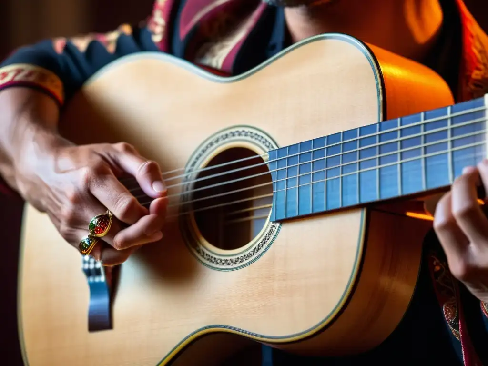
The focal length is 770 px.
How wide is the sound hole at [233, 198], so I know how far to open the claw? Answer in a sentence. The true width of the sound hole at [233, 198] is 9.3 centimetres.
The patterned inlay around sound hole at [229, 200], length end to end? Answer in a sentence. Physically, the patterned inlay around sound hole at [229, 200] is about 12.6 centimetres in length.
